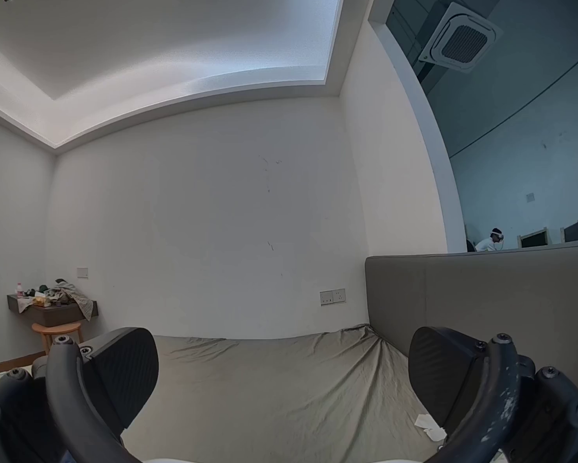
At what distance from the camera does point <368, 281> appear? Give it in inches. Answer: 54.8in.
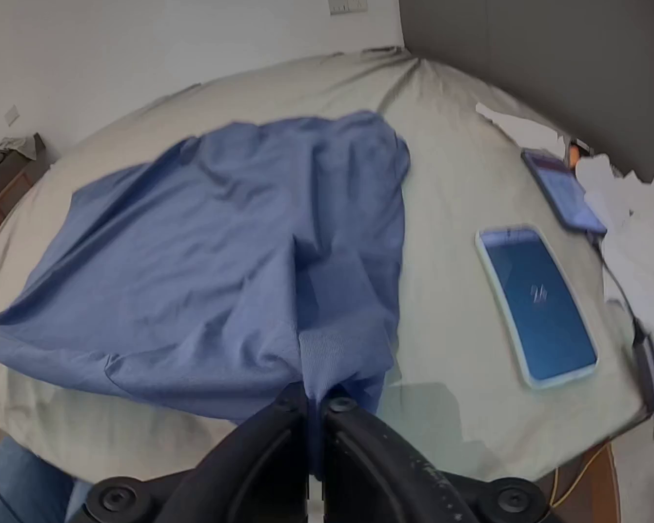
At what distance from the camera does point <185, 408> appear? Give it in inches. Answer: 6.0in.
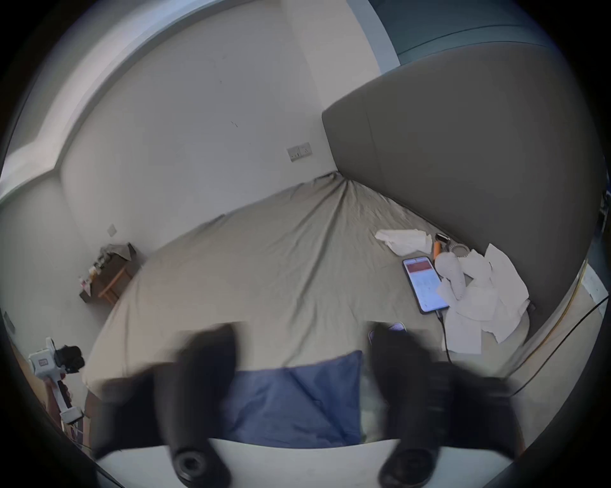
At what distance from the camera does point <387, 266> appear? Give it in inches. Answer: 17.6in.
